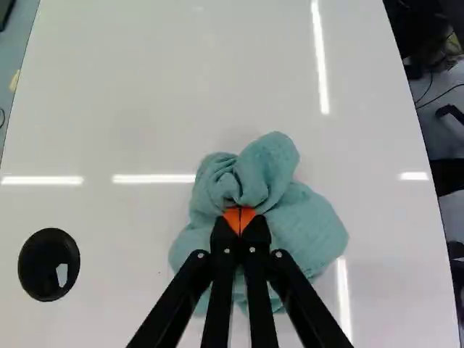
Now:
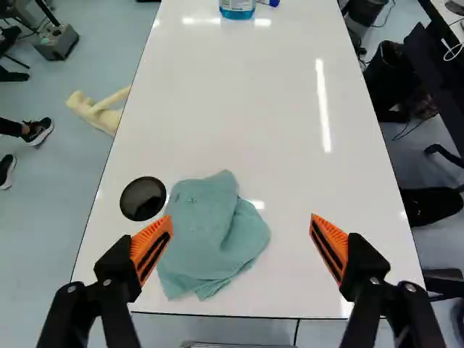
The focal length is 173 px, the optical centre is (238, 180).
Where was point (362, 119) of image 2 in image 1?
[389, 101]
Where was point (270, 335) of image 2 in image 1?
hidden
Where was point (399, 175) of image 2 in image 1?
hidden
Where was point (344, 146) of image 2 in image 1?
[361, 152]
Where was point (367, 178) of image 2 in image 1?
[395, 205]
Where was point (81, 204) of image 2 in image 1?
hidden
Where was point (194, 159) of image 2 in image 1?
[120, 194]
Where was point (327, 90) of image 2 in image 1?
[335, 50]
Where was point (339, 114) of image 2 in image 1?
[354, 93]
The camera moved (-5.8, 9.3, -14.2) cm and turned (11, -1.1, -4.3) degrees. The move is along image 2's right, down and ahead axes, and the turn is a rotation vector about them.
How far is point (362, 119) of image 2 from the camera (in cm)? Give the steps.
Same point in image 1: (389, 101)
Lens distortion: small
Corrected for the turn = (389, 101) rotated by (-11, 1.1, 4.3) degrees = (390, 148)
Shift in y = 148 - 119 = 29 px
Pixels from centre = 148 - 180 = -32 px
Depth = (focal length × move down - pixels from centre × move ahead) / shift = (173 × 9.3 - (-32) × (-14.2)) / 29 = (1608.9 - 454.4) / 29 = 1154.5 / 29 = 39.8 cm
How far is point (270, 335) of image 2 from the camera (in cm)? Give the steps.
Same point in image 1: hidden, so can't triangulate
Estimated depth ≈ 85.2 cm
